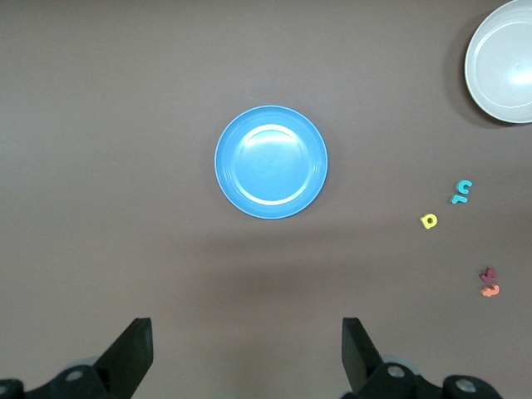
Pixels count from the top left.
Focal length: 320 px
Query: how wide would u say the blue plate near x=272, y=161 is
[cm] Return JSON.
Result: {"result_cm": 20.0}
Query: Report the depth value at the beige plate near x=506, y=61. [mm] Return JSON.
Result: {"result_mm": 547}
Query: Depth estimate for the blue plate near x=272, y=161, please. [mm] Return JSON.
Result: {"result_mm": 582}
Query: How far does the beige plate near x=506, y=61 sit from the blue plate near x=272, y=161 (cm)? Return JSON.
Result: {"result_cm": 43.6}
